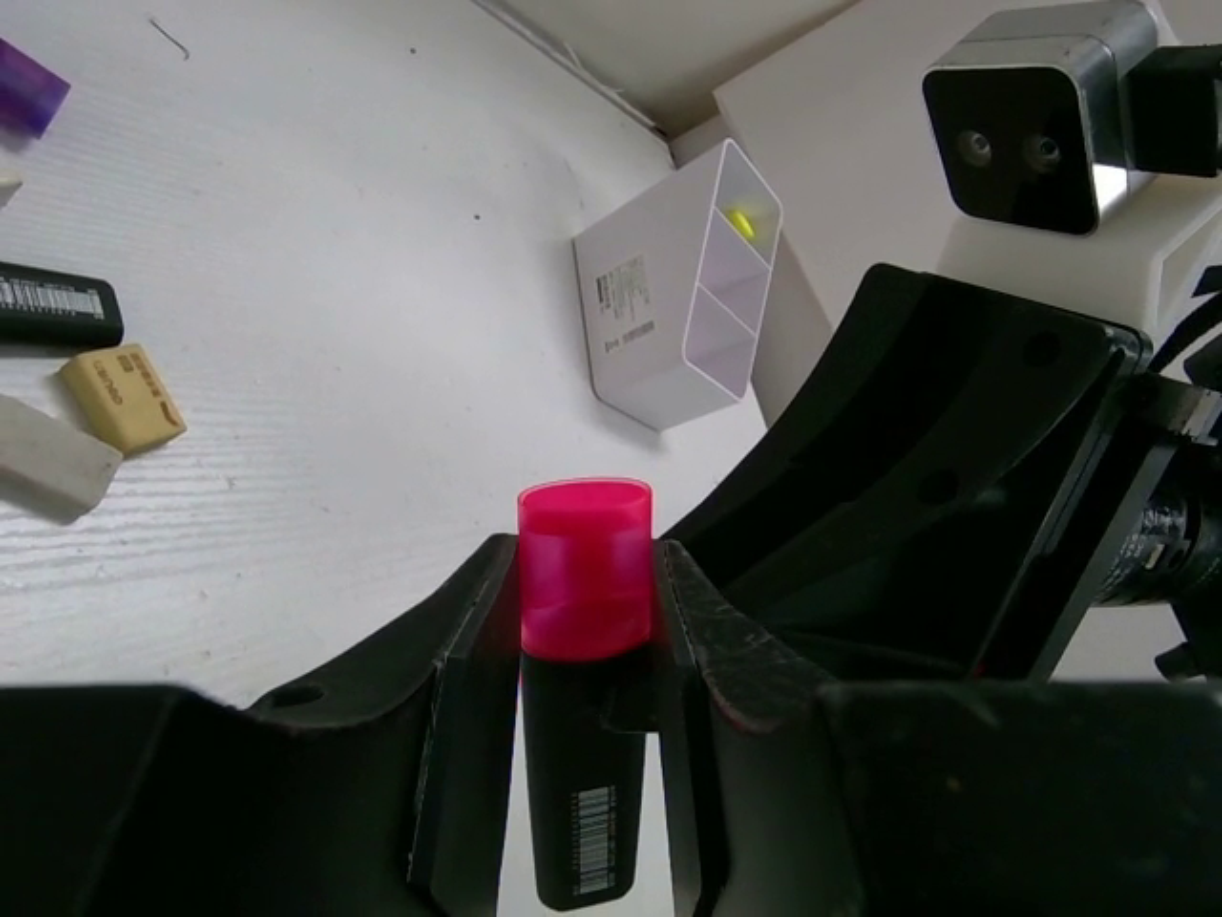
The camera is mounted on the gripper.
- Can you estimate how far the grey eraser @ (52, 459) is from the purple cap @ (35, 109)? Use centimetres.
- 12 centimetres
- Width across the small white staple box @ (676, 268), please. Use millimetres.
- 145 millimetres
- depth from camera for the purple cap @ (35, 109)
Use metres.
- 0.24 metres
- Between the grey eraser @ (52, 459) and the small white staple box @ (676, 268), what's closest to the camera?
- The grey eraser
